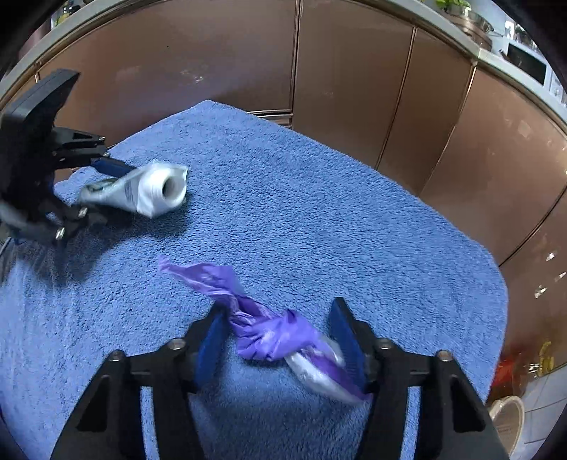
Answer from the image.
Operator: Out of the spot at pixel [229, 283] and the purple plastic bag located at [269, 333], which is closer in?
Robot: The purple plastic bag located at [269, 333]
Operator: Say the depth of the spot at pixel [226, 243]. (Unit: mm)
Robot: 159 millimetres
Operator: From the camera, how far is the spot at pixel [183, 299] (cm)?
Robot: 13.3 centimetres
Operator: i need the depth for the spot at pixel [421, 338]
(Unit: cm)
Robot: 11.7 centimetres
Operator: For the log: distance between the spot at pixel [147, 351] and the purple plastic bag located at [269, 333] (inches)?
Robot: 3.3 inches
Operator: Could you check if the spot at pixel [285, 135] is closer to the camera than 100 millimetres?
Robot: No
